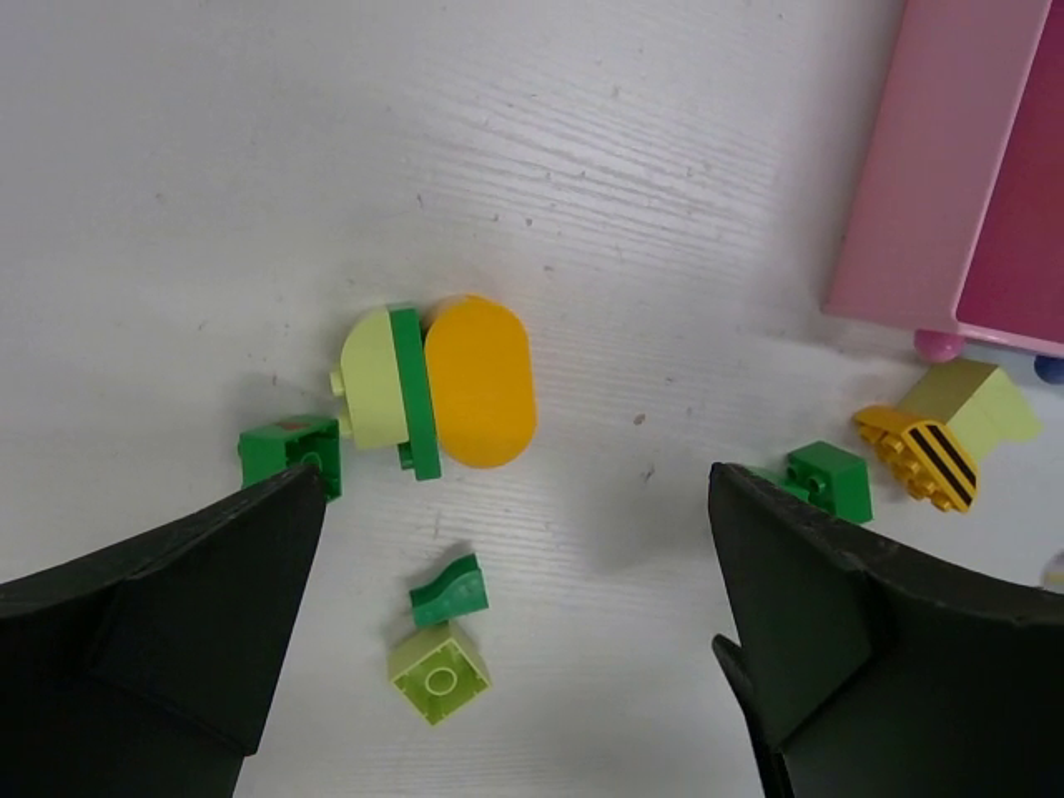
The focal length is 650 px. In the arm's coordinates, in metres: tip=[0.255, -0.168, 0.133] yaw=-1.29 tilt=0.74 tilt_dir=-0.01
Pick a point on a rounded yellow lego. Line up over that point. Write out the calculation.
Rounded yellow lego: at (477, 358)
Where the gripper would land: (454, 408)
Error right in the image ≈ 0.008 m
Error up in the image ≈ 0.018 m
Image right, in the arm's axes = (cos(yaw), sin(yaw)) = (cos(-1.29), sin(-1.29)) = (0.277, -0.961)
Image up, in the arm's axes = (-sin(yaw), cos(yaw)) = (0.961, 0.277)
Move = error right × image right + error up × image up = 0.008 × (0.277, -0.961) + 0.018 × (0.961, 0.277) = (0.020, -0.003) m
Goal = tip + move = (0.255, -0.168) + (0.020, -0.003) = (0.275, -0.171) m
Distance to move = √(0.020² + (-0.003)²) = 0.02022 m
Lined up before the move (within 0.02 m)? 0.02022 ≥ 0.02, so no
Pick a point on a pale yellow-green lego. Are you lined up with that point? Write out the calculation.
Pale yellow-green lego: at (368, 373)
Where the gripper would land: (454, 408)
Error right in the image ≈ -0.030 m
Error up in the image ≈ 0.014 m
Image right, in the arm's axes = (cos(yaw), sin(yaw)) = (cos(-1.29), sin(-1.29)) = (0.277, -0.961)
Image up, in the arm's axes = (-sin(yaw), cos(yaw)) = (0.961, 0.277)
Move = error right × image right + error up × image up = -0.030 × (0.277, -0.961) + 0.014 × (0.961, 0.277) = (0.005, 0.033) m
Goal = tip + move = (0.255, -0.168) + (0.005, 0.033) = (0.260, -0.135) m
Distance to move = √(0.005² + 0.033²) = 0.033 m
Lined up (within 0.02 m)? 0.033 ≥ 0.02, so no
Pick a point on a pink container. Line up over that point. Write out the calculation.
Pink container: at (955, 236)
Where the gripper would land: (454, 408)
Error right in the image ≈ 0.181 m
Error up in the image ≈ 0.062 m
Image right, in the arm's axes = (cos(yaw), sin(yaw)) = (cos(-1.29), sin(-1.29)) = (0.277, -0.961)
Image up, in the arm's axes = (-sin(yaw), cos(yaw)) = (0.961, 0.277)
Move = error right × image right + error up × image up = 0.181 × (0.277, -0.961) + 0.062 × (0.961, 0.277) = (0.110, -0.157) m
Goal = tip + move = (0.255, -0.168) + (0.110, -0.157) = (0.365, -0.325) m
Distance to move = √(0.110² + (-0.157)²) = 0.192 m
Lined up before the move (within 0.02 m)? 0.192 ≥ 0.02, so no
